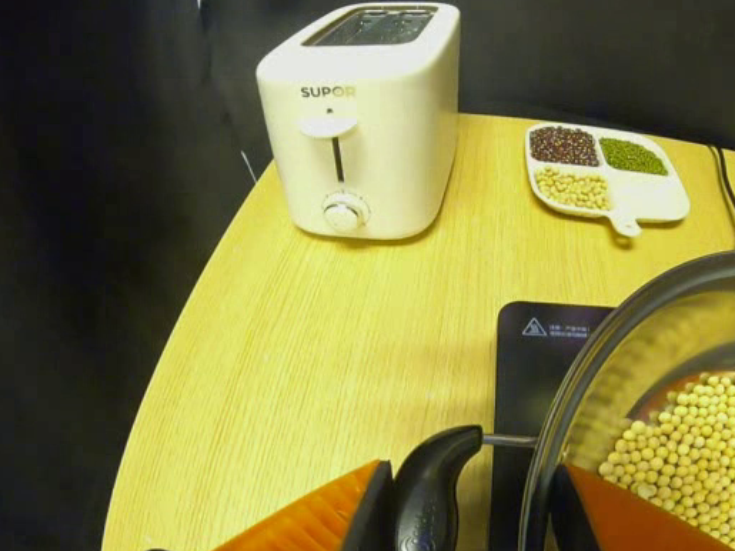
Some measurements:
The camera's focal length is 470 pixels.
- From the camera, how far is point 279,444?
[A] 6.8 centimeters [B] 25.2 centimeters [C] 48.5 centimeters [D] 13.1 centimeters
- [B]
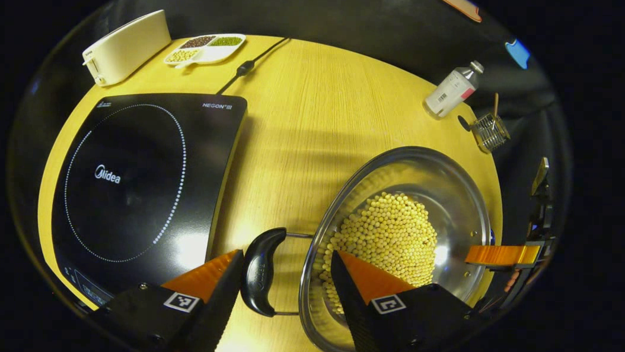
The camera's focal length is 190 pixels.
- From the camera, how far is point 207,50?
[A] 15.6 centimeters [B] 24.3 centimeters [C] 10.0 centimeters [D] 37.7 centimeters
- [B]
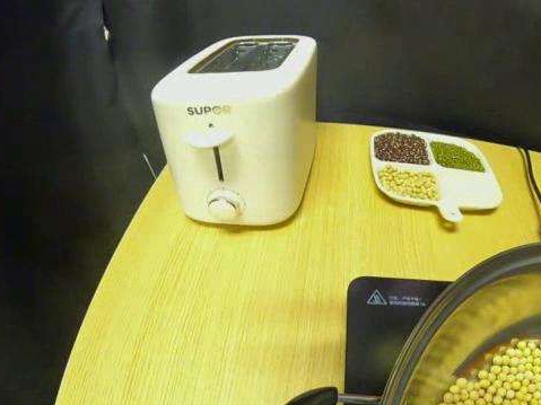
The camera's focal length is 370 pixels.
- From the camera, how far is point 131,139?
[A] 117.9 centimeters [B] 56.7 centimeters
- [B]
